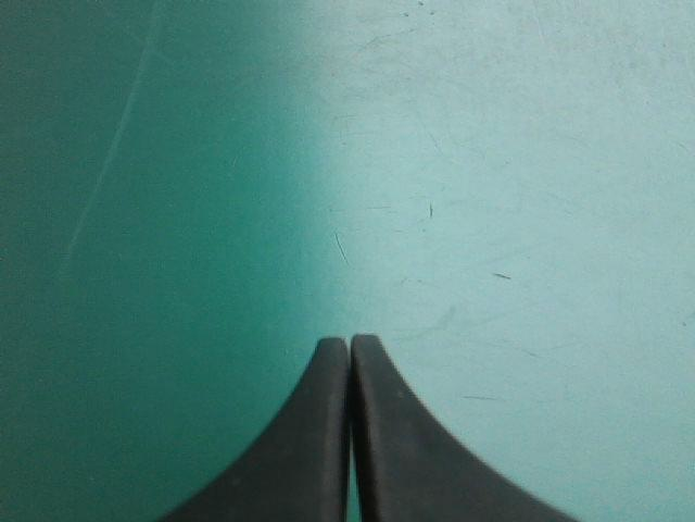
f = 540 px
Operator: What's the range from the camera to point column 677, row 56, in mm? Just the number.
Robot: 343
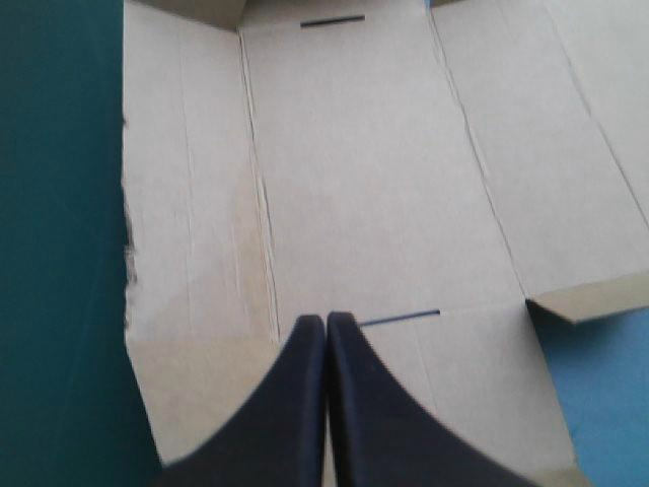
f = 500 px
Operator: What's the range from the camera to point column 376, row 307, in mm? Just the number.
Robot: 356
